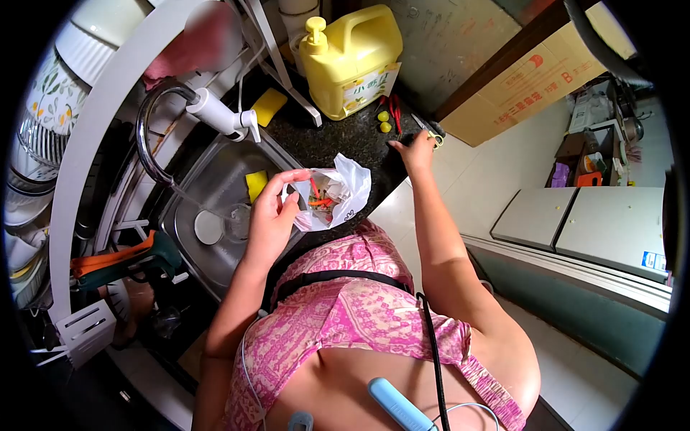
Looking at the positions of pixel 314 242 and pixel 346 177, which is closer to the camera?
pixel 346 177

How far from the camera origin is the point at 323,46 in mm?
271

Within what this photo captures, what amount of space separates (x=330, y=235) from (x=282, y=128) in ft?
1.011

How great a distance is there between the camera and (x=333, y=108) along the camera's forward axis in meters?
0.460

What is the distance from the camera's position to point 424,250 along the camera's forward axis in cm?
38.9

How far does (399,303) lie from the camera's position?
23.4 cm

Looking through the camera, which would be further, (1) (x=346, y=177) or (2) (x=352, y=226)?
(2) (x=352, y=226)

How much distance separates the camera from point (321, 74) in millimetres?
326

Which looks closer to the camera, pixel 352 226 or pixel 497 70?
pixel 497 70

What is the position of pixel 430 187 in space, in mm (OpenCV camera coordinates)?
(171, -66, 410)

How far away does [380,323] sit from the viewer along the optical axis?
0.206 metres

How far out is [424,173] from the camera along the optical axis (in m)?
0.426

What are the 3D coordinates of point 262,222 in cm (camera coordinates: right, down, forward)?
(-10.2, 0.2, 26.9)

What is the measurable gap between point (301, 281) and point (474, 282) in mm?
269

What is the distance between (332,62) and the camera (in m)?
0.294

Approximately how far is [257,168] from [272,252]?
20.98 inches

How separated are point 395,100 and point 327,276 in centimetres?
47.4

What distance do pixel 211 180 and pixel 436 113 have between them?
0.696m

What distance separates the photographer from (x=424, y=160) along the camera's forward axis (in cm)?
44.2

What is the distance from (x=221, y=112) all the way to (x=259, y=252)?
33.7 cm

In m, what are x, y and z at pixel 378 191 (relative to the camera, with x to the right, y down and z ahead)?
(0.089, -0.075, 0.556)
